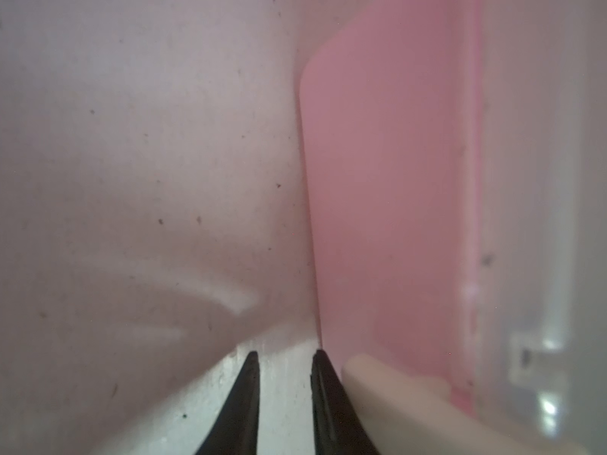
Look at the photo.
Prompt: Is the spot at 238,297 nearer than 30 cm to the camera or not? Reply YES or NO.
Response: YES.

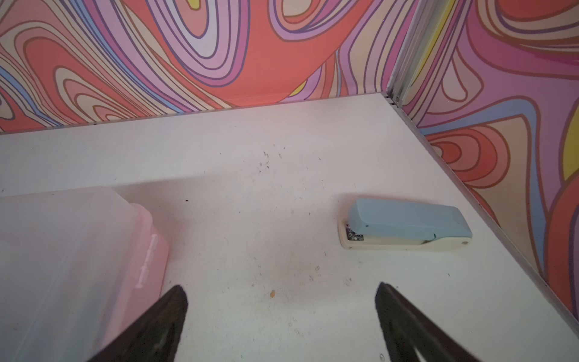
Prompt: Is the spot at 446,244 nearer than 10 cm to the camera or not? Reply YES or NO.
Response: NO.

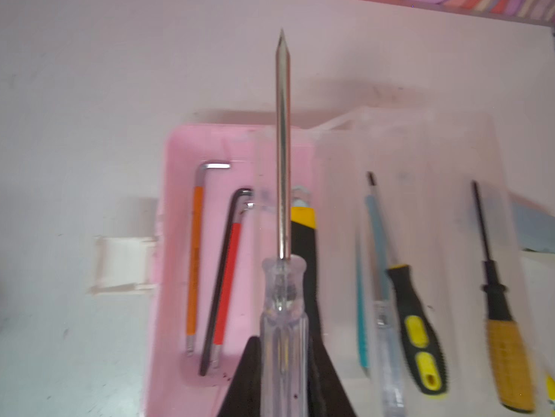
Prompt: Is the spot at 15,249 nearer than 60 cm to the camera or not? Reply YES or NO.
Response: YES.

